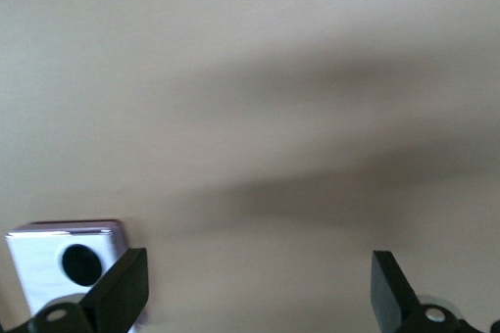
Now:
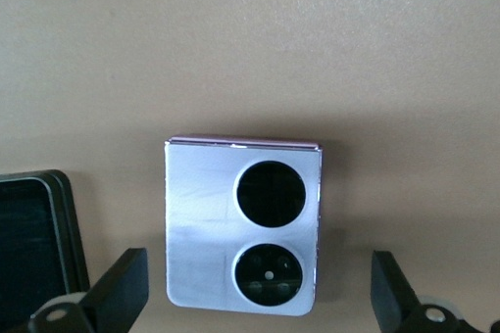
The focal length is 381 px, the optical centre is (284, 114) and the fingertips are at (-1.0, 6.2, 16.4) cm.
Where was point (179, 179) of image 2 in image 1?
[23, 260]
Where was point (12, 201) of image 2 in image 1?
out of view
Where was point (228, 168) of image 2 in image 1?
[51, 250]
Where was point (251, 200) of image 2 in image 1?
[74, 269]
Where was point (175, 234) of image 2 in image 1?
[32, 295]
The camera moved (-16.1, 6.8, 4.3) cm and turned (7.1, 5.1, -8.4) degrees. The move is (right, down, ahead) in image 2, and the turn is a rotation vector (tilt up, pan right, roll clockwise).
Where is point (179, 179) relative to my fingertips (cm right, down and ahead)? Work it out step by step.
In image 1: (23, 260)
Lens distortion: small
Without the rotation = (23, 260) rotated by (-7.1, -5.1, 8.4) degrees = (-72, 282)
Shift in x = -72 - 179 = -251 px
Pixels from centre = -72 - 284 = -356 px
Depth = (focal length · move right - pixels from centre · move ahead) / shift = (381 · (-16.1) - (-356) · 4.3) / (-251) = (-6134.1 - (-1530.8)) / (-251) = -4603.3 / (-251) = 18.3 cm
Right of the camera = (x - centre x) · depth / focal length = (179 - 284) · 18.3 / 381 = -5.0 cm
Down from the camera = (y - centre y) · depth / focal length = (179 - 114) · 18.3 / 381 = 3.1 cm
Offset = (right, down, depth) - fingertips = (-5.0, 3.1, 18.3) - (-1.0, 6.2, 16.4) = (-4.0, -3.1, 1.9) cm
Would the fingertips close on that exact spot? no
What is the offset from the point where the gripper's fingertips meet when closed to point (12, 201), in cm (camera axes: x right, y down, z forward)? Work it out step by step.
In image 1: out of view, so can't triangulate
Estimated depth ≈ 19.0 cm
Right of the camera = (x - centre x) · depth / focal length = (12 - 284) · 19.0 / 381 = -13.6 cm
Down from the camera = (y - centre y) · depth / focal length = (201 - 114) · 19.0 / 381 = 4.3 cm
Offset = (right, down, depth) - fingertips = (-13.6, 4.3, 19.0) - (-1.0, 6.2, 16.4) = (-12.6, -1.9, 2.6) cm
Would the fingertips close on that exact spot? no
